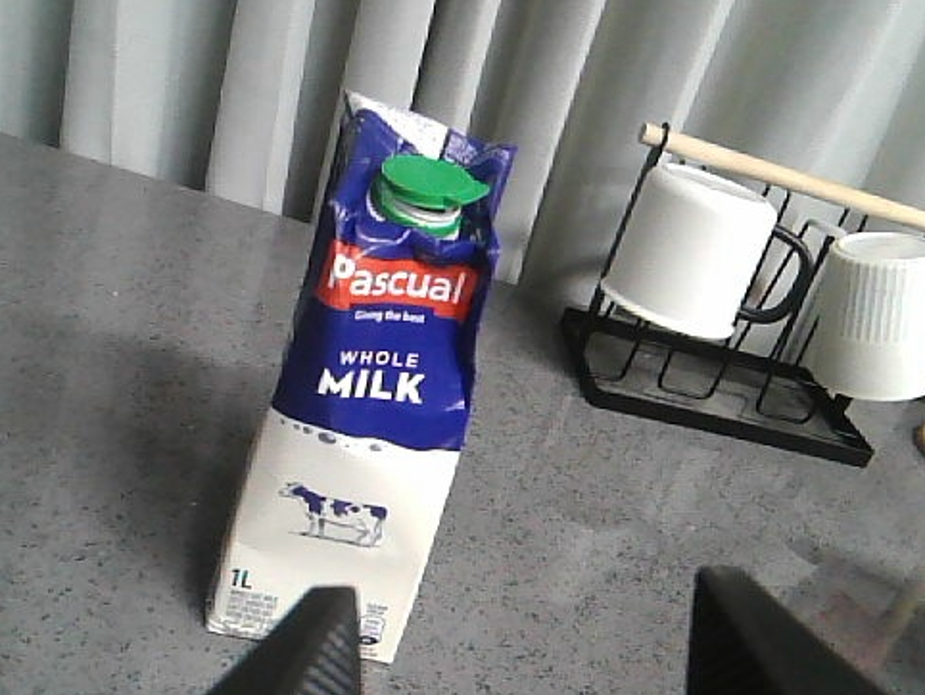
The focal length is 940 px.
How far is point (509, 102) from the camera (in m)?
0.75
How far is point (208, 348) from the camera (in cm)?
54.0
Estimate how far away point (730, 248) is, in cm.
58.5
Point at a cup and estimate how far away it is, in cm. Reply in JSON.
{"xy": [876, 348], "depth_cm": 64.2}
